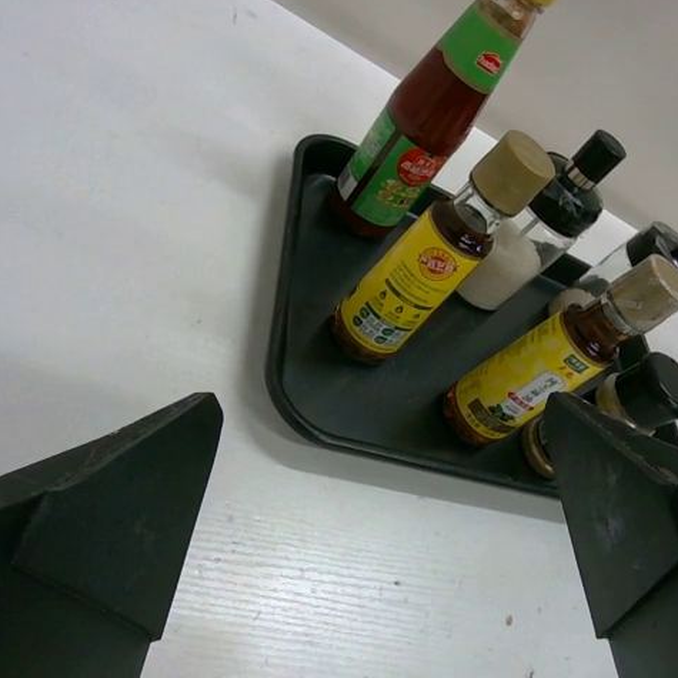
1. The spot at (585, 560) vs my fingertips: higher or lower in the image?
Lower
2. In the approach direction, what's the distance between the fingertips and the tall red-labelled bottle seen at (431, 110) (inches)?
Approximately 8.8 in
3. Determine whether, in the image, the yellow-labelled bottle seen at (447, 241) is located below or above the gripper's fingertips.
Above
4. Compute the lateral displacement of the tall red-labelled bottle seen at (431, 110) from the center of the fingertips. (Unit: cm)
Right 2.4 cm
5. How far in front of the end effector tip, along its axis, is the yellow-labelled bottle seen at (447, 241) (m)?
Approximately 0.120 m
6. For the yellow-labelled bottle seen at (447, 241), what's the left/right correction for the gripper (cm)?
Right 2.8 cm
